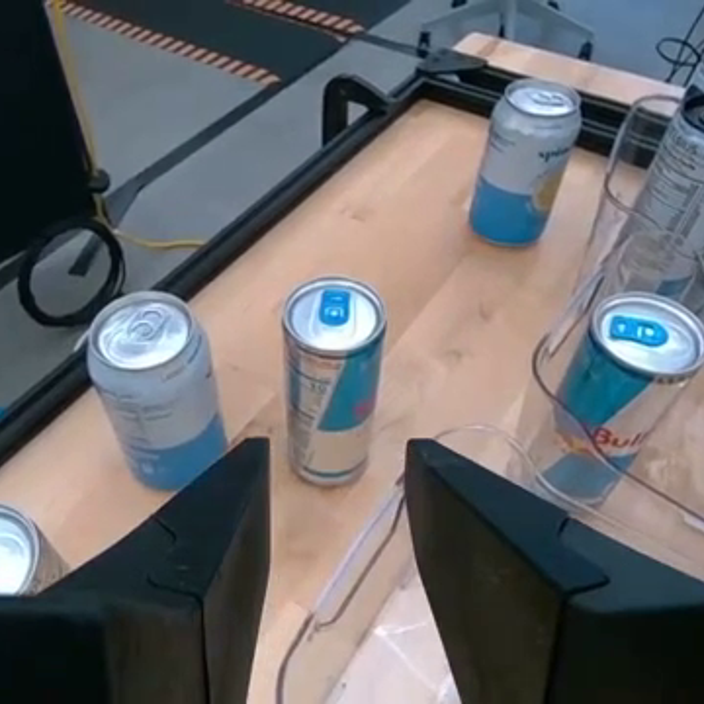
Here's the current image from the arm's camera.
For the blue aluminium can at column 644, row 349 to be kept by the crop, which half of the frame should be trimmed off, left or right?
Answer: Left.
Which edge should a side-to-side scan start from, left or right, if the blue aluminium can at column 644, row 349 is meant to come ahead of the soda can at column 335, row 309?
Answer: Right.
